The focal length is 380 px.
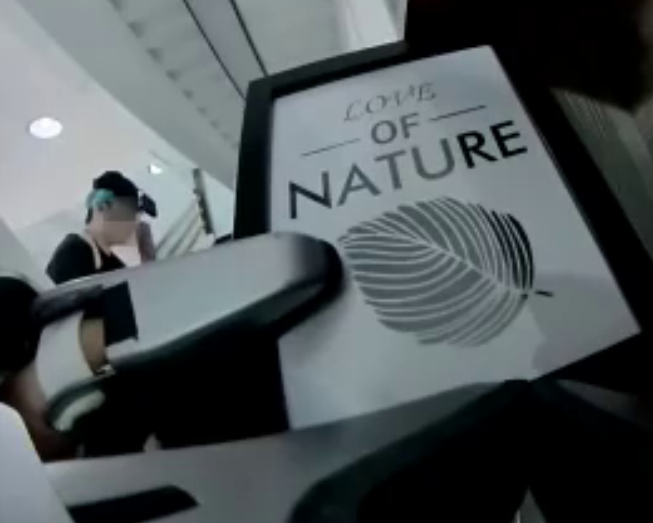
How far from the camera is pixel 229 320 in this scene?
5.08 inches

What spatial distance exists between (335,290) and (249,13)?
2440 mm

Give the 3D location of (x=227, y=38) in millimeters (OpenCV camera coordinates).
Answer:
(-556, -1020, 1804)

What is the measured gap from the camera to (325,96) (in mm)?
193

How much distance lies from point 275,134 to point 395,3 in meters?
0.116

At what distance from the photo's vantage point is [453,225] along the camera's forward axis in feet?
0.457

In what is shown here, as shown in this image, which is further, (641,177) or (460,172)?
(641,177)

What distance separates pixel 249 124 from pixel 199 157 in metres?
3.437

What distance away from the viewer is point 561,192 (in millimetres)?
129

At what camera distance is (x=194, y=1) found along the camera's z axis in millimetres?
1534

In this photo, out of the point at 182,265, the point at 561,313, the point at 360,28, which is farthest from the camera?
the point at 360,28

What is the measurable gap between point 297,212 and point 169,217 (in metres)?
6.013

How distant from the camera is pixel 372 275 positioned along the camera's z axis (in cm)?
14.1

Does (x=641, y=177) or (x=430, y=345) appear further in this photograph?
(x=641, y=177)

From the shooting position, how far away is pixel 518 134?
5.76 inches

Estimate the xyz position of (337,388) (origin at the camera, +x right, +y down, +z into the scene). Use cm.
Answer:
(0.2, 4.1, 12.9)

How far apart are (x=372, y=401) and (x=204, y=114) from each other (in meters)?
3.231

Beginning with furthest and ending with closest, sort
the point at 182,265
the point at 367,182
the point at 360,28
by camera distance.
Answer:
the point at 360,28
the point at 367,182
the point at 182,265

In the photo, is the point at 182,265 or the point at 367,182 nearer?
the point at 182,265

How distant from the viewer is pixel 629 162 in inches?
6.91

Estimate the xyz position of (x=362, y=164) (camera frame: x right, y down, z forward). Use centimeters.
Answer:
(1.4, -4.1, 16.6)

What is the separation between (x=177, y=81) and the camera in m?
2.555

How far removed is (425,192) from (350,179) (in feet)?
0.110
